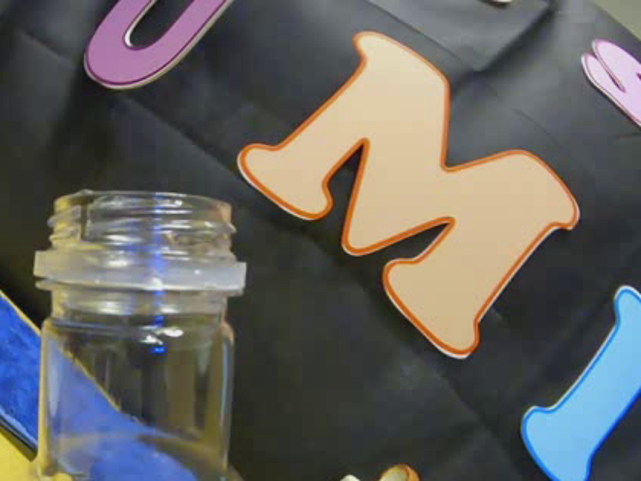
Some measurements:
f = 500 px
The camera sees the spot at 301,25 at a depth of 55.8 cm.
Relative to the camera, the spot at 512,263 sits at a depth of 52.4 cm.
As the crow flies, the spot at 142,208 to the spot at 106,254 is 1.2 cm.
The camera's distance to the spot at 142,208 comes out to 8.5 cm.
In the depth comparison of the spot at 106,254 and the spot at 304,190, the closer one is the spot at 106,254.
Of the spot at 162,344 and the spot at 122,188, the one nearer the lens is the spot at 162,344.
